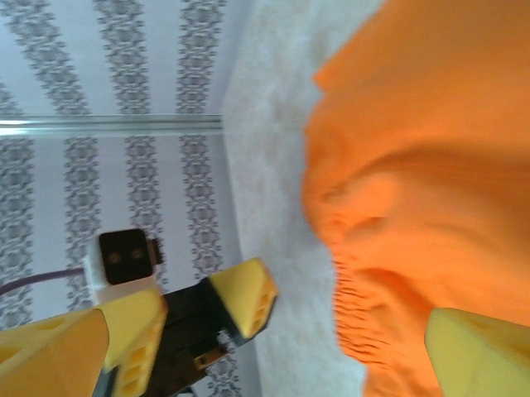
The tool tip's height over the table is 14.3 cm.
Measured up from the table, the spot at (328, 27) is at 0.0 cm.
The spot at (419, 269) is 4.8 cm above the table.
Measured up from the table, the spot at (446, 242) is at 5.0 cm.
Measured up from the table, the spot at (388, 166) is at 5.2 cm.
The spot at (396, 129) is 4.9 cm above the table.
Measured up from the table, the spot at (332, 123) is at 5.8 cm.
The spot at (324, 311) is 0.0 cm above the table.
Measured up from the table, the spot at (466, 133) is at 4.5 cm.
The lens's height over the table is 16.9 cm.
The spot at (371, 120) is 5.1 cm above the table.
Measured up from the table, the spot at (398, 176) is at 5.4 cm.
